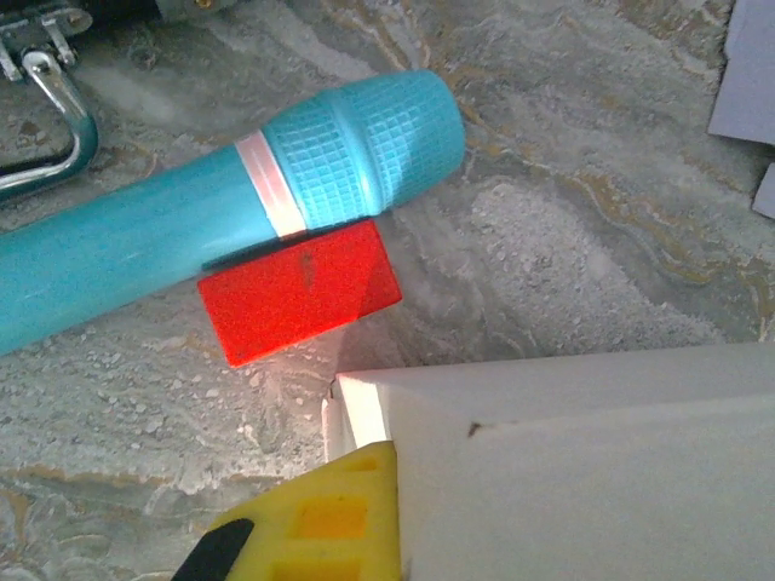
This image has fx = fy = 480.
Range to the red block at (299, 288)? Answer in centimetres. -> about 15.2 centimetres
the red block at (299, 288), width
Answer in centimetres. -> about 2.9 centimetres
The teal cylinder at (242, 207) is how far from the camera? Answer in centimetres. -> about 14.1 centimetres
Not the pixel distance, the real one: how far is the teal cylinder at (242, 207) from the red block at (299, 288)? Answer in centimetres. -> about 3.0 centimetres
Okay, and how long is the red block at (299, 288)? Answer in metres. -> about 0.060 metres
